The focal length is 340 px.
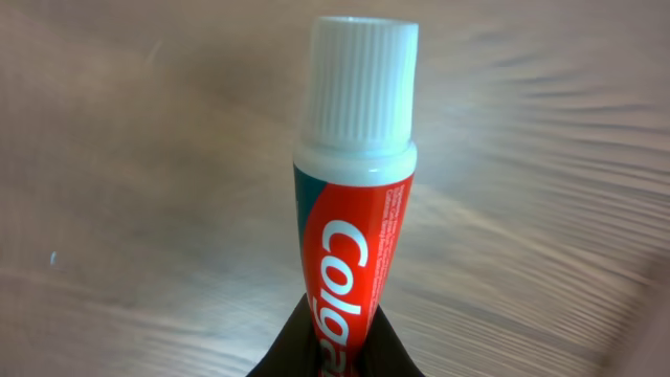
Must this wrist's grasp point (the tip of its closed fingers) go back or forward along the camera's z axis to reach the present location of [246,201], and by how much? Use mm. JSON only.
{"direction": "forward", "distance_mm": 148}

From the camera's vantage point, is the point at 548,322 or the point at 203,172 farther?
the point at 548,322

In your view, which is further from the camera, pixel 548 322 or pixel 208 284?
pixel 548 322

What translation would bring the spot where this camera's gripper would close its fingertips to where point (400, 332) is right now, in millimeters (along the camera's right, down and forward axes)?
(52, 79, 172)

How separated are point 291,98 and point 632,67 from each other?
0.250 meters

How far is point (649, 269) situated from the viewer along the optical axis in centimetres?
27.4

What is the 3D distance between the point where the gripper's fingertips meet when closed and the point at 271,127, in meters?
0.167

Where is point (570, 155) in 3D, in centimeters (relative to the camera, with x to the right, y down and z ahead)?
(17.7, -2.6, 25.4)

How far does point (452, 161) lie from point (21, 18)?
0.990ft

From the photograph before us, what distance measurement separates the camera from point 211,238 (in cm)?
24.6

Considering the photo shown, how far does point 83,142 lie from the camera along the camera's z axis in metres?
0.230

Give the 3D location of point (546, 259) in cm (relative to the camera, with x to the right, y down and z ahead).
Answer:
(16.6, 5.5, 26.6)

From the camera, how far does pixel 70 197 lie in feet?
0.770

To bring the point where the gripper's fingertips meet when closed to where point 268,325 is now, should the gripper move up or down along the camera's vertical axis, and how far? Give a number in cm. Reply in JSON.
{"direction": "down", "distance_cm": 7.0}

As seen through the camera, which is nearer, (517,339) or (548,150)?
(548,150)

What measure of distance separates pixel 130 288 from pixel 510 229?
0.946ft

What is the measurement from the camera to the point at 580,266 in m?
0.269

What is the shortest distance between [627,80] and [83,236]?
1.349 feet

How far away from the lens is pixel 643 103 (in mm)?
252

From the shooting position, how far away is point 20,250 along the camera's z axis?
0.781 feet

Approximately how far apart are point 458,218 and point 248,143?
163 mm

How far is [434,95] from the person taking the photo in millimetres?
241

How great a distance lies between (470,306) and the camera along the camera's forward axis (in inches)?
10.55

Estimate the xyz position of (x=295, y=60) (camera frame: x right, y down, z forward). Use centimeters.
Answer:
(-2.7, -8.8, 23.1)

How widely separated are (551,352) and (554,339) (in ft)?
0.037
